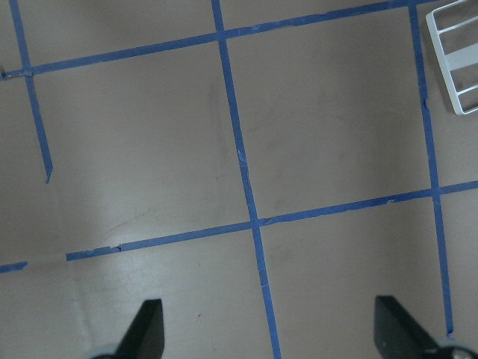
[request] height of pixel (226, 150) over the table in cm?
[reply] 0.0
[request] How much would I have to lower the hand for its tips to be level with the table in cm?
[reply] 28.9
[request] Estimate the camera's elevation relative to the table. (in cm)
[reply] 44.1
